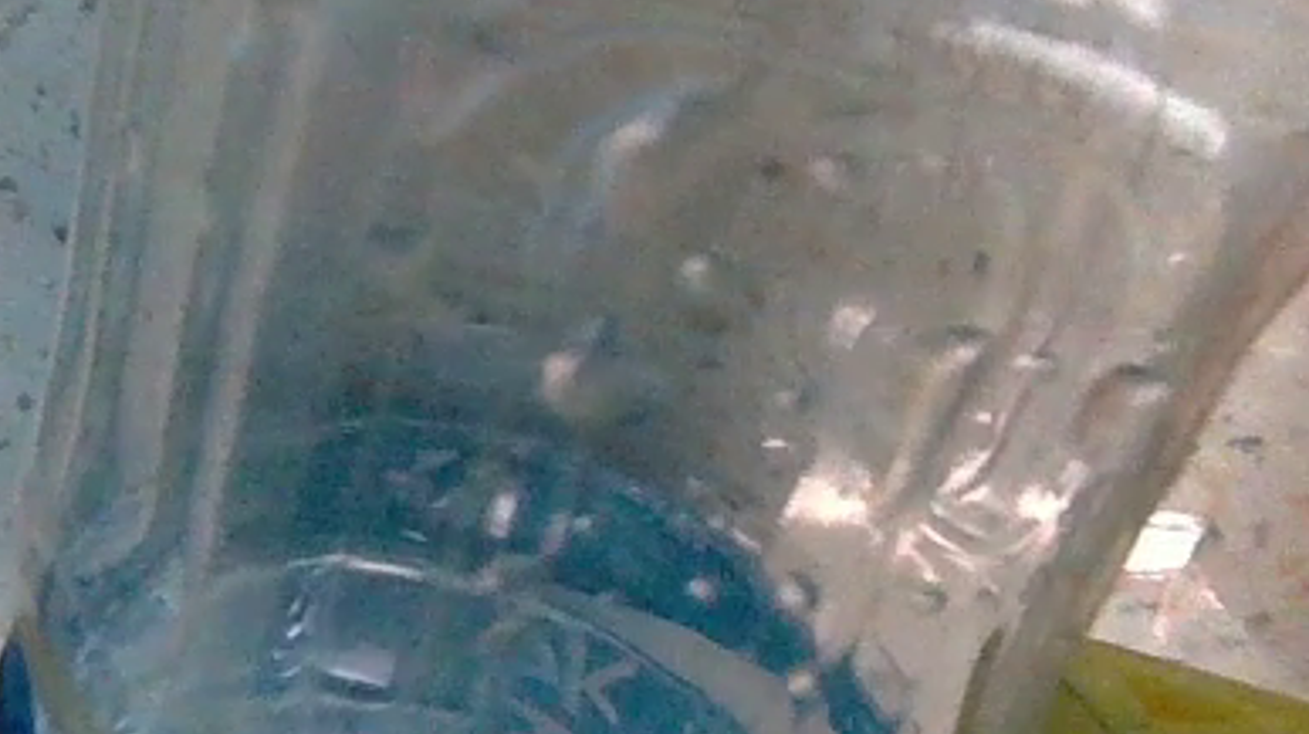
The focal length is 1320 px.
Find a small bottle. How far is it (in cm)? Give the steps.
Position in the image: (735, 184)
Opposite edges: (84, 179), (1245, 350)
Span in the image = sqrt((1245 - 84)^2 + (350 - 179)^2) = 1174 px
Actual span ≈ 9.9 cm
Depth = focal length * actual span / span in the image = 1320 * 9.9 / 1174 = 11.1 cm
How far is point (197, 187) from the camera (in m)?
0.112
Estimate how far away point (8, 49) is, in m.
0.111
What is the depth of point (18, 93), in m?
0.112
